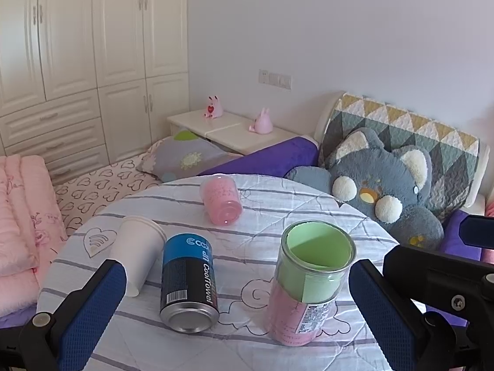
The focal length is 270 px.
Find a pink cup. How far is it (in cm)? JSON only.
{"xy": [218, 190], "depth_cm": 43.2}
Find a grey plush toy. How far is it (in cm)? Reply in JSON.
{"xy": [389, 186], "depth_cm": 79.1}
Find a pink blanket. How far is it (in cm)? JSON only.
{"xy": [21, 210], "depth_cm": 75.9}
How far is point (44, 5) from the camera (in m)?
1.127
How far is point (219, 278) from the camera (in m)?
0.341
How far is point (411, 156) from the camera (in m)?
0.775
